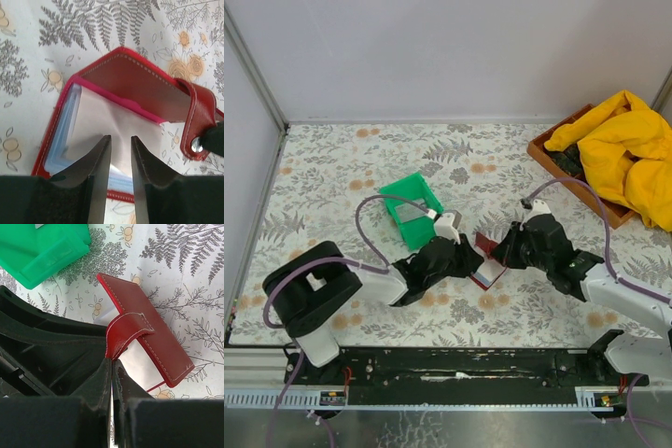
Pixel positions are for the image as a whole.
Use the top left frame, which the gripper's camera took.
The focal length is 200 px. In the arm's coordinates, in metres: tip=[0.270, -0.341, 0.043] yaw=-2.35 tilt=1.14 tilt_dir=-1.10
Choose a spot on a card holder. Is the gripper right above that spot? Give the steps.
Card holder: pixel (135, 88)
Where the gripper would land: (112, 139)
Offset right in the image ≈ 0.000 m
Offset up in the image ≈ 0.034 m
Image right, in the arm's axes = (cos(yaw), sin(yaw)) = (cos(-2.35), sin(-2.35)) = (-0.703, -0.711)
Image up, in the arm's axes = (-sin(yaw), cos(yaw)) = (0.711, -0.703)
Move = offset right * image right + offset up * image up = 0.000 * (-0.703, -0.711) + 0.034 * (0.711, -0.703) = (0.024, -0.024) m
New position = tip + move = (0.270, -0.341) + (0.024, -0.024) = (0.294, -0.365) m
Length of the move = sqrt(0.024^2 + (-0.024)^2) = 0.034 m
Lined up (within 0.02 m)? 0.034 >= 0.02, so no
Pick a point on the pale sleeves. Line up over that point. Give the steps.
Pale sleeves: pixel (65, 126)
Where the gripper would land: (112, 139)
Offset right in the image ≈ -0.037 m
Offset up in the image ≈ 0.009 m
Image right, in the arm's axes = (cos(yaw), sin(yaw)) = (cos(-2.35), sin(-2.35)) = (-0.703, -0.711)
Image up, in the arm's axes = (-sin(yaw), cos(yaw)) = (0.711, -0.703)
Move = offset right * image right + offset up * image up = -0.037 * (-0.703, -0.711) + 0.009 * (0.711, -0.703) = (0.032, 0.020) m
New position = tip + move = (0.270, -0.341) + (0.032, 0.020) = (0.302, -0.321) m
Length of the move = sqrt(0.032^2 + 0.020^2) = 0.038 m
Lined up before the move (within 0.02 m)? 0.038 >= 0.02, so no
